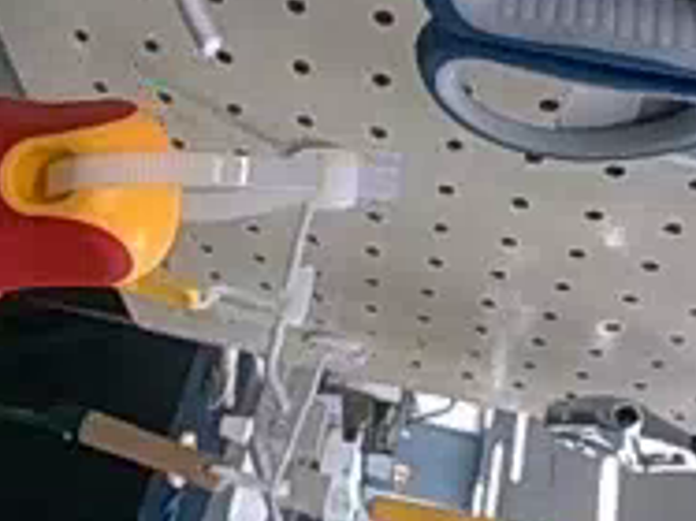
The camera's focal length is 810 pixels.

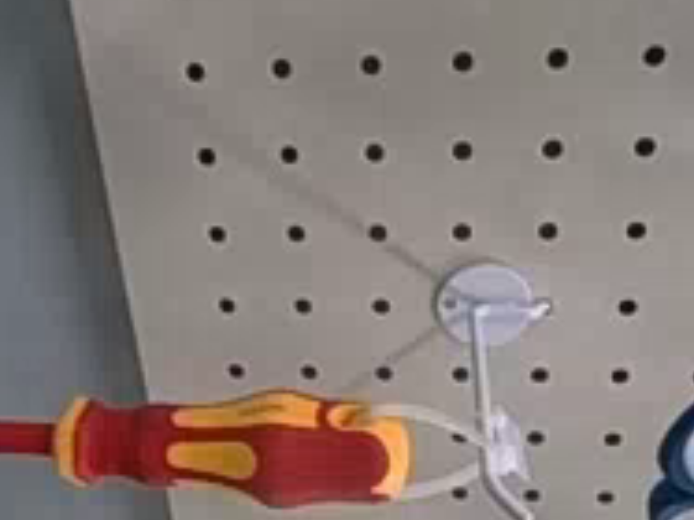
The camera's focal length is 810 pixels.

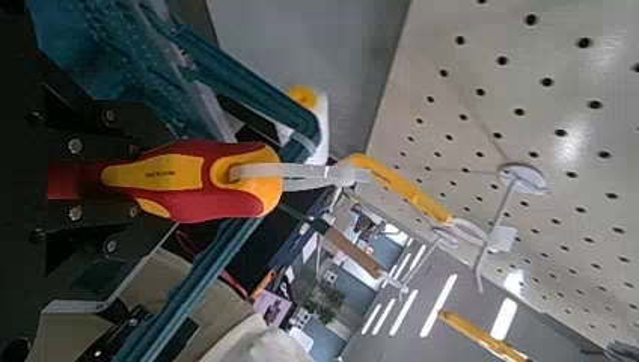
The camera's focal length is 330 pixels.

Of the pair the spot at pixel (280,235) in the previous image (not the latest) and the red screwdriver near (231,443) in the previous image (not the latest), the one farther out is the spot at pixel (280,235) in the previous image (not the latest).
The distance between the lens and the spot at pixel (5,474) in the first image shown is 1507 mm.
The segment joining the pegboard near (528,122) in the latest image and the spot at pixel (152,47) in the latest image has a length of 265 mm.
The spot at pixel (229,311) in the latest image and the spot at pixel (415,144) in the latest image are 286 mm apart.
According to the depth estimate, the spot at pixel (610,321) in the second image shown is 286 mm from the camera.
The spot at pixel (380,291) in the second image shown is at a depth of 291 mm.
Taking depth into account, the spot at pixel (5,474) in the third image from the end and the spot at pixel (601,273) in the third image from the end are 1435 mm apart.
